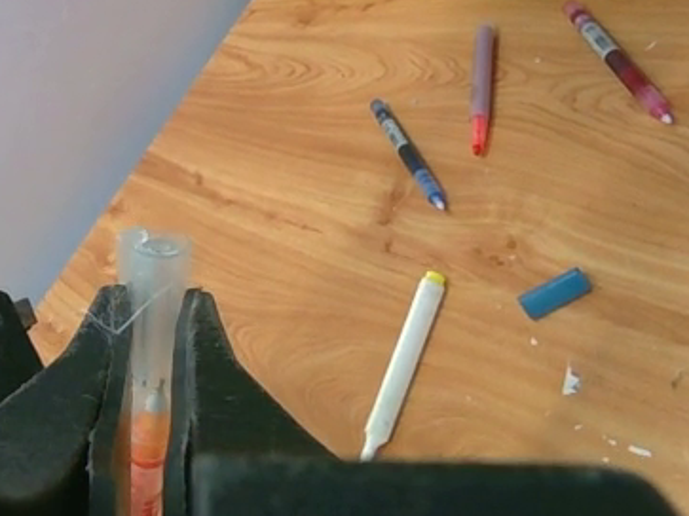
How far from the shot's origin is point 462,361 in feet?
1.370

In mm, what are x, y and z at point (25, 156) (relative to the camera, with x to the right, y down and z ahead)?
(-289, -92, 701)

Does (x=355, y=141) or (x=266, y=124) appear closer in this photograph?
(x=355, y=141)

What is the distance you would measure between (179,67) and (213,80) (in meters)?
0.066

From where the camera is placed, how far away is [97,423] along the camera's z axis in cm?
8.5

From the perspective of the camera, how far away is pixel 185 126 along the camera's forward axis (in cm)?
71.7

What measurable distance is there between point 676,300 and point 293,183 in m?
0.277

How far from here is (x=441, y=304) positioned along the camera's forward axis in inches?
17.53

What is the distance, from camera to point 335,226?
527 mm

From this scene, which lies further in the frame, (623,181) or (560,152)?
(560,152)

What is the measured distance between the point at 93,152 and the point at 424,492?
0.755m

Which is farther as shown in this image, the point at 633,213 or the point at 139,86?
the point at 139,86

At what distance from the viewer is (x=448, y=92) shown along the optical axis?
53.1 cm

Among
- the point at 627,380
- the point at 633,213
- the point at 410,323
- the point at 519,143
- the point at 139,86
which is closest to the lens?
the point at 627,380

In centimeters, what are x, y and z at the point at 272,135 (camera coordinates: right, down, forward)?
(-5.7, -9.4, 62.4)

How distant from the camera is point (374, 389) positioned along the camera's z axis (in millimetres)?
440

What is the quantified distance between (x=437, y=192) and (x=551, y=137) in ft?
0.219

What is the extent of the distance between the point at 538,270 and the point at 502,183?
0.065m

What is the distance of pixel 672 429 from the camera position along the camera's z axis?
0.347 meters

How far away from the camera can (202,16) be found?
0.777 metres

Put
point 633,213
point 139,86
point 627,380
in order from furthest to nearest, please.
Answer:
point 139,86 > point 633,213 > point 627,380

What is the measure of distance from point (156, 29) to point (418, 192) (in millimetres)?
381

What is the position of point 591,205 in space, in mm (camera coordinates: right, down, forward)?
(117, -26, 424)
